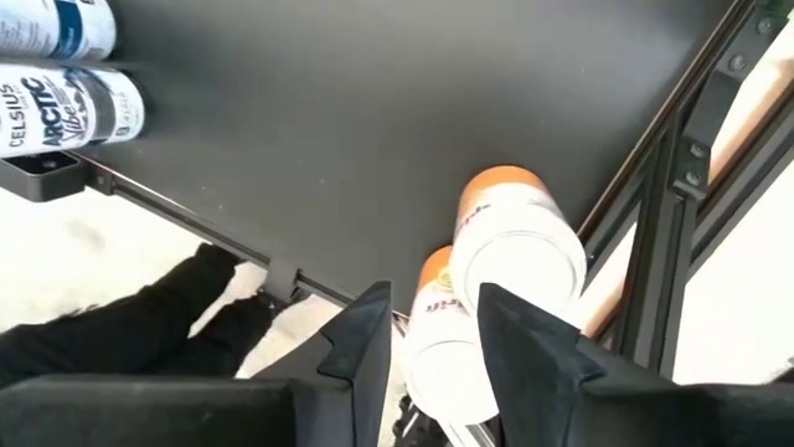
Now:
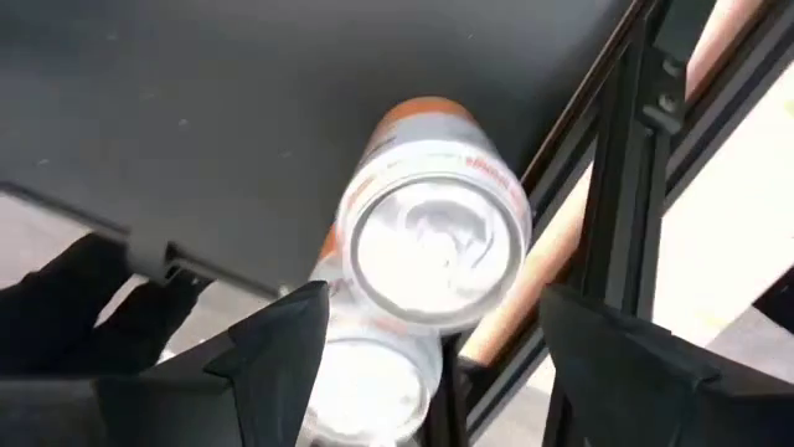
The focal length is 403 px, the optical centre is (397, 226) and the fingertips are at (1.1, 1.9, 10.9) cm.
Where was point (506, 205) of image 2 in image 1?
[567, 252]
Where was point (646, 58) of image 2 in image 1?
[678, 143]
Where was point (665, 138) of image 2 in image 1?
[693, 203]
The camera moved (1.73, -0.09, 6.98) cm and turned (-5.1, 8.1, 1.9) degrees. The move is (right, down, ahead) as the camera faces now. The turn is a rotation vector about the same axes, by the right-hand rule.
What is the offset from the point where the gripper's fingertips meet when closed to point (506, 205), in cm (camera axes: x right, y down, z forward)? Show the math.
Match in image 1: (567, 252)
Lens distortion: small
Corrected for the turn = (567, 252) rotated by (5.1, -8.1, -1.9) degrees = (503, 211)
Parallax in y = 211 - 205 = 6 px, too small to triangulate
Depth by eye ≈ 13.0 cm
Right of the camera = (x - centre x) · depth / focal length = (506 - 397) · 13.0 / 403 = 3.5 cm
Down from the camera = (y - centre y) · depth / focal length = (205 - 226) · 13.0 / 403 = -0.7 cm
Offset = (right, down, depth) - fingertips = (3.5, -0.7, 13.0) - (1.1, 1.9, 10.9) = (2.4, -2.6, 2.1) cm
Would the fingertips close on that exact spot? no
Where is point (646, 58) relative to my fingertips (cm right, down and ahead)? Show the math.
Match in image 1: (678, 143)
Lens distortion: small
Corrected for the turn = (678, 143) rotated by (5.1, -8.1, -1.9) degrees = (602, 105)
Parallax in y = 105 - 58 = 47 px
Pixels from centre = 105 - 226 = -121 px
Depth = (focal length · move down - pixels from centre · move ahead) / parallax = (403 · (-0.09) - (-121) · 6.98) / 47 = (-36.27 - (-844.58)) / 47 = 808.31 / 47 = 17.2 cm
Right of the camera ≈ 10.8 cm
Down from the camera ≈ -7.2 cm
Offset = (right, down, depth) - fingertips = (10.8, -7.2, 17.2) - (1.1, 1.9, 10.9) = (9.7, -9.1, 6.3) cm
Would the fingertips close on that exact spot? no
